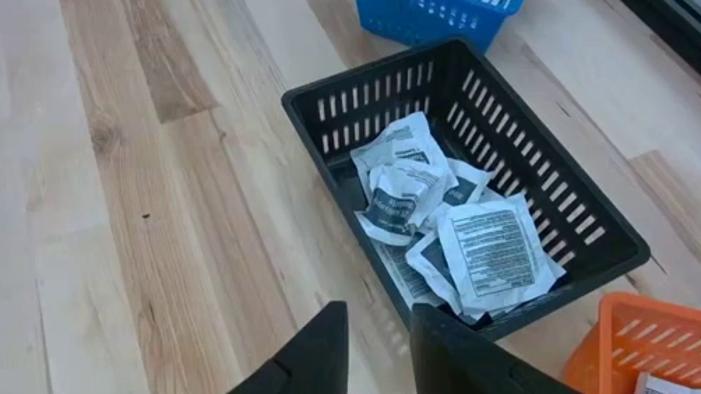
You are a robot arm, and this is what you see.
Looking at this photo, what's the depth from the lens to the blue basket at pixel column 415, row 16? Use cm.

29.5

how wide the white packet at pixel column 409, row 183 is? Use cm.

3.4

